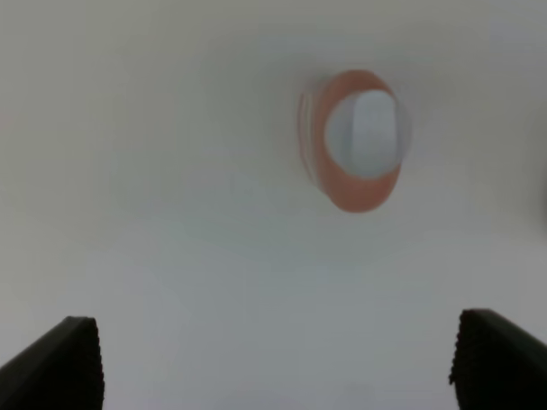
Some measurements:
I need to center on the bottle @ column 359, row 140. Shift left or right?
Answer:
right
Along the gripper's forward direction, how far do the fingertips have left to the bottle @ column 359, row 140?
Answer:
0.062 m
